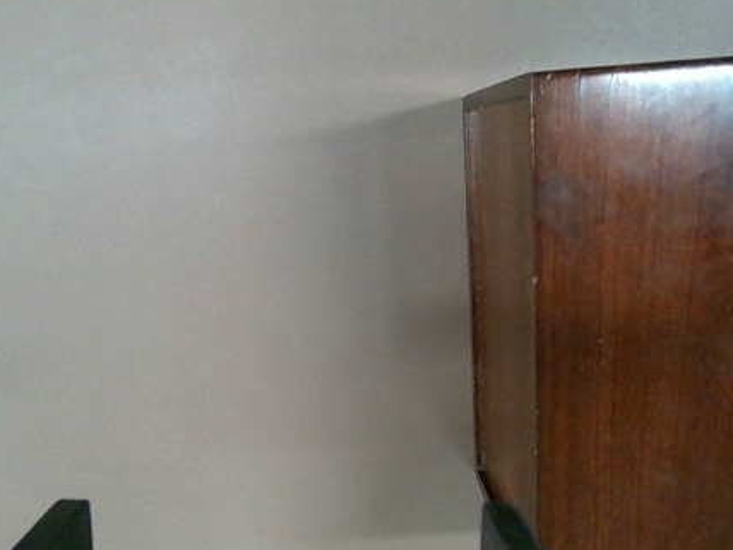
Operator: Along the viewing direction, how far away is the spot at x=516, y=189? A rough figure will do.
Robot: 16 in.
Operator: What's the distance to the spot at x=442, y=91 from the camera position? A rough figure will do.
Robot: 22 in.
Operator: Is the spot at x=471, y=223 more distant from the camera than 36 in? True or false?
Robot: False.
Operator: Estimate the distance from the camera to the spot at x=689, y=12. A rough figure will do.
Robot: 22 in.
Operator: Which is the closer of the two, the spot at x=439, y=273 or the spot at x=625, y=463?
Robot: The spot at x=625, y=463.
